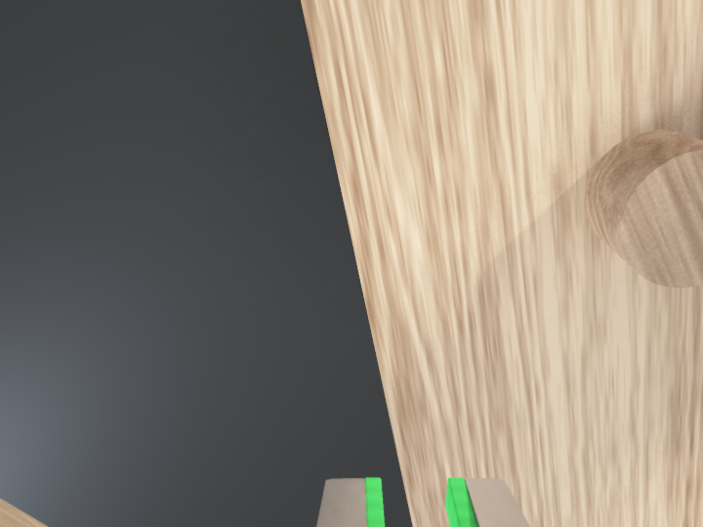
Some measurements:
**Question:** What move in the plane at right angles to the fingers makes the tool tip face the cylinder head-on (m)?
**Answer:** Move 0.064 metres to the right and 0.024 metres up to align with the cylinder.

**Question:** How much does the wrist need to advance for the fingertips to be even with the cylinder (m)?
**Answer:** 0.066 metres forward.

**Question:** What's the range from the camera to pixel (376, 121) (m)?
**Answer:** I'd say 0.155 metres.

**Question:** lateral delta fingertips to pixel (623, 431)
Measure in m.
**Answer:** About 0.085 metres to the right, I think.

**Question:** Along the approach axis only, how far from the fingertips to pixel (665, 506) (m)?
**Answer:** 0.091 metres along the approach axis.

**Question:** is pixel (665, 506) on the gripper's right side
(yes/no)
**Answer:** Yes.

